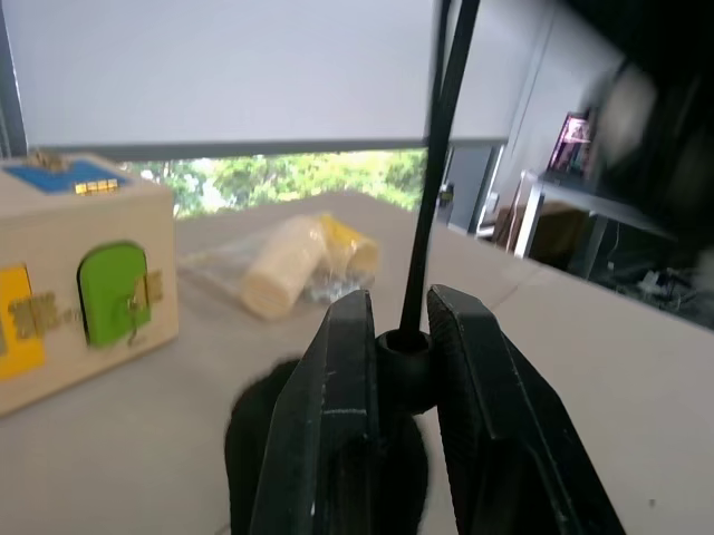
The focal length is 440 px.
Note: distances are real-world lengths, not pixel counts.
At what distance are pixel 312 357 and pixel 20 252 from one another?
0.737ft

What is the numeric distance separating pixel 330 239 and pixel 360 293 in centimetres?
32.9

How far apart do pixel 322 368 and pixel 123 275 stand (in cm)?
24.7

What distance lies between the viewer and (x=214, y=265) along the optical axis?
1.263 ft

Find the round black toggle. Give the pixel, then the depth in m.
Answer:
[404, 354], 0.084 m

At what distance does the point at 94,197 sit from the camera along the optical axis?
0.827 ft

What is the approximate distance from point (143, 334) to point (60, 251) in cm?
8.4

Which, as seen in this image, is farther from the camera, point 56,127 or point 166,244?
point 56,127

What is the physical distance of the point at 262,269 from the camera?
0.355 meters

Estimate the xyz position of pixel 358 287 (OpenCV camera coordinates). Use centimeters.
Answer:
(0.1, 1.6, 42.4)

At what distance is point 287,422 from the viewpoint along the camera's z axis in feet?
0.209

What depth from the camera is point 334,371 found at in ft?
0.224

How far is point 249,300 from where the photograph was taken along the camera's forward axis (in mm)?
362

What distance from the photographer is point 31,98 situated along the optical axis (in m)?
0.507

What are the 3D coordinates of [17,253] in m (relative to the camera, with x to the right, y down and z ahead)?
(-0.174, -0.008, 0.222)

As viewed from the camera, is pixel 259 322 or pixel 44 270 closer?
pixel 44 270

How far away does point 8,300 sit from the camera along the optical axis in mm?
226

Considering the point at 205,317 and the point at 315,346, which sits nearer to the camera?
the point at 315,346

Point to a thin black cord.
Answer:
[436,166]
